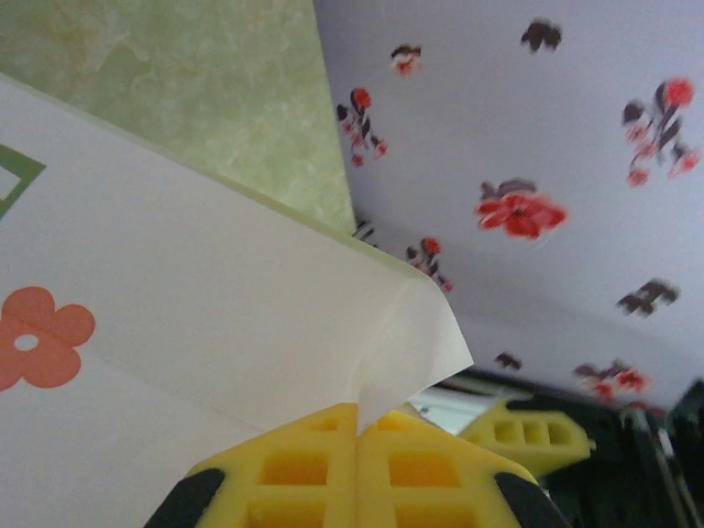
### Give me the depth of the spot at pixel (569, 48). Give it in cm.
Approximately 47.5 centimetres

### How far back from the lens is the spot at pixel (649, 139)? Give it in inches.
Approximately 18.9 inches

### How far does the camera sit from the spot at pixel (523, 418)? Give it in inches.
Approximately 7.8 inches

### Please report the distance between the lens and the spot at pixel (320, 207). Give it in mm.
Approximately 596 millimetres

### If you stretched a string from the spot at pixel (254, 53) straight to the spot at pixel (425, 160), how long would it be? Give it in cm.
Approximately 27.4 centimetres

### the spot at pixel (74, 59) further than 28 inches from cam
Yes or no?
No

